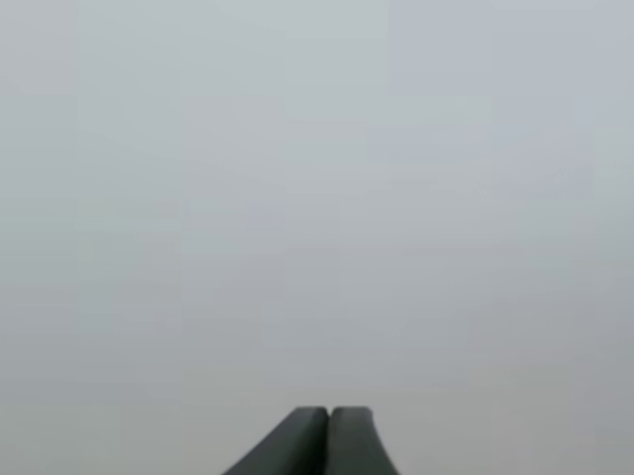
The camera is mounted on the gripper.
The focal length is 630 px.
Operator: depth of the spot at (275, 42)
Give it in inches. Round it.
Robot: 18in
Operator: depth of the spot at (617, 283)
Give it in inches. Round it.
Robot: 16in
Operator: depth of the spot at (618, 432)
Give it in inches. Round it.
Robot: 15in
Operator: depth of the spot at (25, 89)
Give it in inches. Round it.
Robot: 19in
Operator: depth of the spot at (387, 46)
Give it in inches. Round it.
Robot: 18in
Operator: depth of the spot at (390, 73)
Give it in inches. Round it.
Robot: 18in
